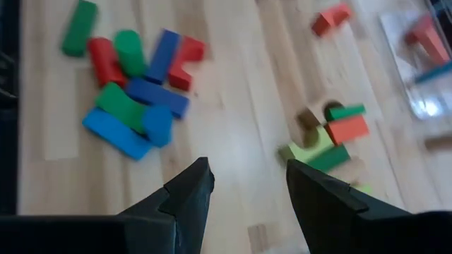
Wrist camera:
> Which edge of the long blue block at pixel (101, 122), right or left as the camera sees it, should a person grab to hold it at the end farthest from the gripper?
Left.
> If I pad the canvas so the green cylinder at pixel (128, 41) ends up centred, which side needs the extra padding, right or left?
Left.
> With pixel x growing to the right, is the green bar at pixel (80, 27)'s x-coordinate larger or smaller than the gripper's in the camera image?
Smaller.
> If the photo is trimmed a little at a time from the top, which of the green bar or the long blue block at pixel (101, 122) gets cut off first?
The green bar.
